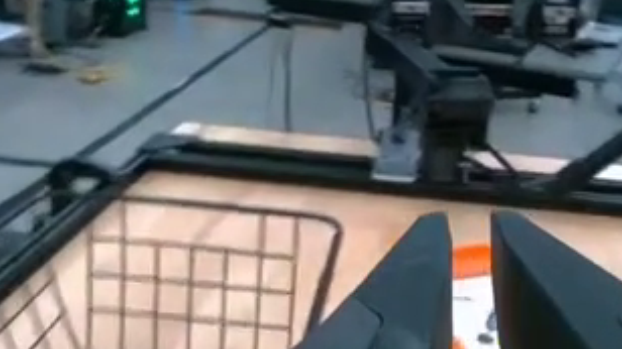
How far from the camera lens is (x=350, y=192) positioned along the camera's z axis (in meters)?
0.795

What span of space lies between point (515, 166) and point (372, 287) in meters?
0.836

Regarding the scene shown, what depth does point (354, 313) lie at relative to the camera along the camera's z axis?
0.072 metres

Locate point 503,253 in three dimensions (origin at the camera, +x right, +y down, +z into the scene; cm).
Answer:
(2.7, 1.1, 9.0)

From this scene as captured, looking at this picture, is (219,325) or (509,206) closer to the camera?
(219,325)

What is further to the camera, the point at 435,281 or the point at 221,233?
the point at 221,233

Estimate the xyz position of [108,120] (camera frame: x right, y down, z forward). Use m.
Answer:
(-0.978, -0.276, 3.365)

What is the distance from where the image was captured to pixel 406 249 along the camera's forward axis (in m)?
0.090

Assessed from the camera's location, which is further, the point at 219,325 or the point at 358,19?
the point at 358,19

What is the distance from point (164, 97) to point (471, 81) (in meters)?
3.102

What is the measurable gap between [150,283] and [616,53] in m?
1.087

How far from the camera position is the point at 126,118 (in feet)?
11.133

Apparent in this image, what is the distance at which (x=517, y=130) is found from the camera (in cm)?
328.0

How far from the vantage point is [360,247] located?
2.210 feet

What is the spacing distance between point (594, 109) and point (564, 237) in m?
3.293

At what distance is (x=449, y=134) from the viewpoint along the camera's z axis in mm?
777

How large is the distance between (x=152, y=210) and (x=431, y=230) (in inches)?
26.35

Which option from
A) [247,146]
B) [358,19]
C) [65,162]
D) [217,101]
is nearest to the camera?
[65,162]

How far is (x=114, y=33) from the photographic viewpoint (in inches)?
184.73

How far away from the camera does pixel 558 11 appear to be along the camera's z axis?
582 mm

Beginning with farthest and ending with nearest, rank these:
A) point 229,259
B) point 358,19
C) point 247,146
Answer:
1. point 358,19
2. point 247,146
3. point 229,259

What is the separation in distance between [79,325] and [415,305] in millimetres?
528

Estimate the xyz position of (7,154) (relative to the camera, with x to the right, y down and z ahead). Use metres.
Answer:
(-1.275, -0.095, 2.986)
